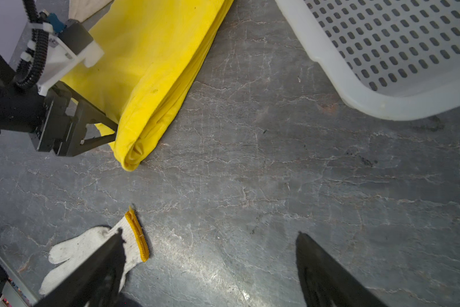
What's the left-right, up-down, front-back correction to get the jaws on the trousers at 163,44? 2.8 inches left, 3.0 inches up, 10.6 inches forward
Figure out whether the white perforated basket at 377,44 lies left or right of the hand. right
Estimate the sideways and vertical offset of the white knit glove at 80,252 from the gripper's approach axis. 7.9 inches left, 7.8 inches down
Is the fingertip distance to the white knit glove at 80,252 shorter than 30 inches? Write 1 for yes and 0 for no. 1
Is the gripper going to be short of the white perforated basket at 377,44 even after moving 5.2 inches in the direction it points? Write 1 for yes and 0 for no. 1
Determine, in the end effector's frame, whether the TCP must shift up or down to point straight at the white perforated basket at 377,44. up
